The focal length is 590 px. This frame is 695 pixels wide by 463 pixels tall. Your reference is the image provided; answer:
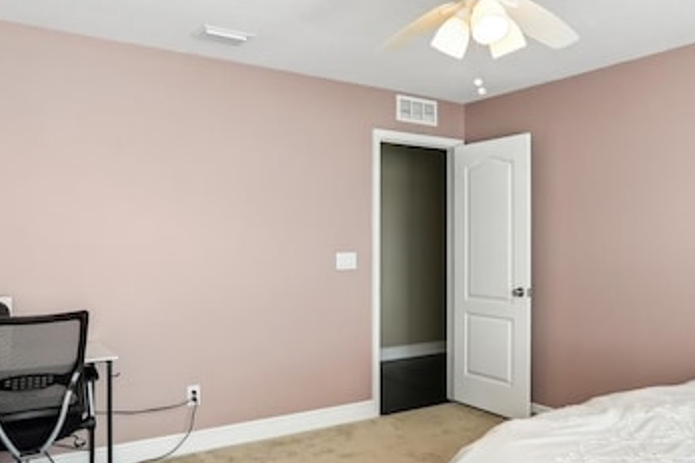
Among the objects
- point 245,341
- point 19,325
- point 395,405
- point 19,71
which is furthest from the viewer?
point 395,405

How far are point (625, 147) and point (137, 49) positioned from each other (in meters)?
3.11

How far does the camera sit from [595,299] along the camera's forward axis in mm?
3926

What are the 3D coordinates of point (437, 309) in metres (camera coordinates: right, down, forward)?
(1.06, 0.92, 6.78)

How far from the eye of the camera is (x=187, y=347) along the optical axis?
368cm

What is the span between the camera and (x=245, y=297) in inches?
154

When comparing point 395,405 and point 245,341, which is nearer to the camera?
point 245,341

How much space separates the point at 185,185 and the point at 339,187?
1.14 meters

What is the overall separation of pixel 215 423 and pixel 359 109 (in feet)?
8.01

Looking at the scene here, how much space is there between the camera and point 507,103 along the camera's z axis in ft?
15.1

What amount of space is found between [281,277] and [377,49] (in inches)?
64.4

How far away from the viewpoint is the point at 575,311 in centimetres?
404

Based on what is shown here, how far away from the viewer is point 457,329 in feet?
15.7

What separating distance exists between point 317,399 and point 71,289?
1.83m

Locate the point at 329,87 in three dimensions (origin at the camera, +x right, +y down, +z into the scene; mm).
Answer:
(-126, -1036, 4279)

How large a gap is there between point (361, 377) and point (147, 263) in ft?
5.92

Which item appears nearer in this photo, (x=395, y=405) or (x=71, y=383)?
(x=71, y=383)

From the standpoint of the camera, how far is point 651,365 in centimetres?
359

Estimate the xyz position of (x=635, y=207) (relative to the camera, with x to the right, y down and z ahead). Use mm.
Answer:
(1850, -150, 3719)

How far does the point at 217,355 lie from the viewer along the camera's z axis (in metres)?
3.79

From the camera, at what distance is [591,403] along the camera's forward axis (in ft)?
7.87

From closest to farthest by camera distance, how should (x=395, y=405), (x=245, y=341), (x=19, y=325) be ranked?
(x=19, y=325), (x=245, y=341), (x=395, y=405)

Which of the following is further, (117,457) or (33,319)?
(117,457)
